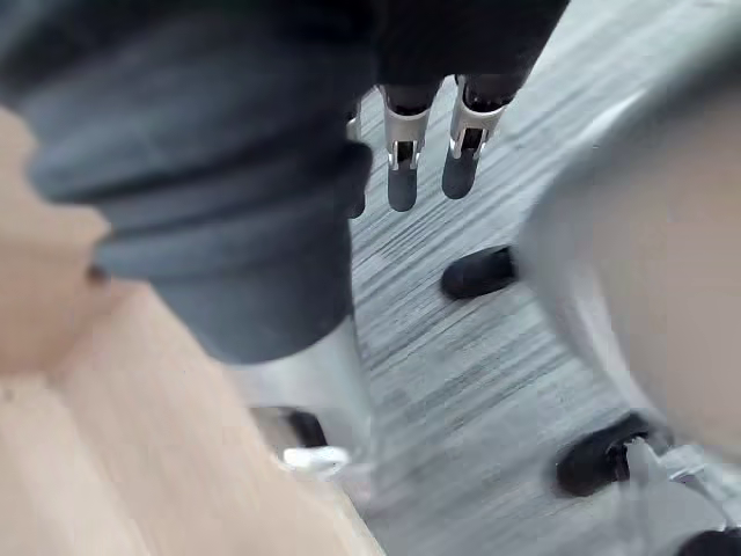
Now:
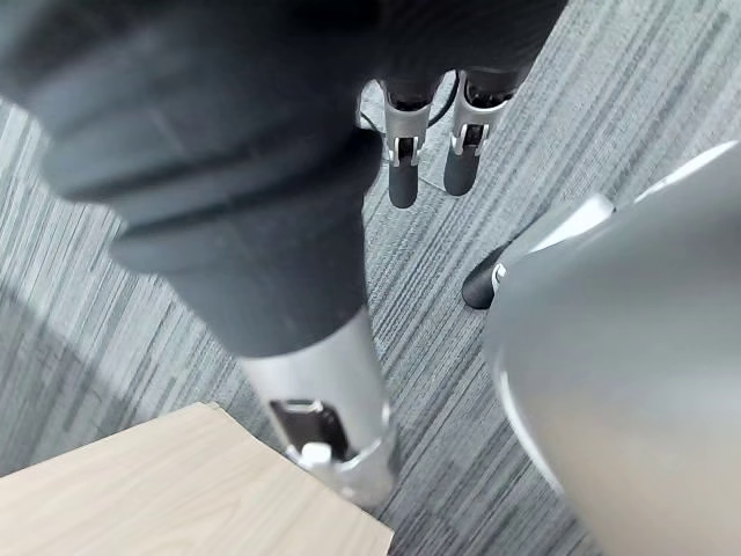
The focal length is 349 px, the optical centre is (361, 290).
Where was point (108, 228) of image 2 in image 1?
hidden
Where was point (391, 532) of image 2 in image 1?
hidden
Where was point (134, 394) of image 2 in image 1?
hidden
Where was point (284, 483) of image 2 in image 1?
hidden
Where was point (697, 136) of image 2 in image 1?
out of view
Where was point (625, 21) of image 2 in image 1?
out of view
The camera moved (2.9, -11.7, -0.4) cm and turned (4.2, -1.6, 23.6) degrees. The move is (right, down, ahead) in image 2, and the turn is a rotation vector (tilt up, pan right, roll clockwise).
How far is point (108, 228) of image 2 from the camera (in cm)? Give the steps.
In image 1: hidden, so can't triangulate
Estimated depth ≈ 76.4 cm
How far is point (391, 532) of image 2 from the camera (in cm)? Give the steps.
In image 1: hidden, so can't triangulate
Estimated depth ≈ 60.4 cm
